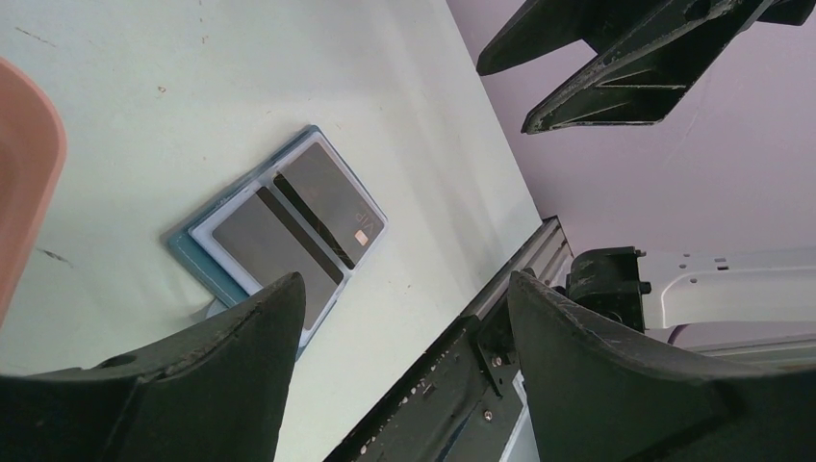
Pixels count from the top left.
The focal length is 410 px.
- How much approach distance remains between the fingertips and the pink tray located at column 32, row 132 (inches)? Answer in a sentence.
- In the pointing direction, the distance still to close between the jaws and the pink tray located at column 32, row 132 is 2.3 in.
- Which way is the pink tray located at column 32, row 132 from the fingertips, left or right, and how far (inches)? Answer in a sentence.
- Lining my fingers up with the pink tray located at column 32, row 132 takes a sideways move of 6.0 in to the left.
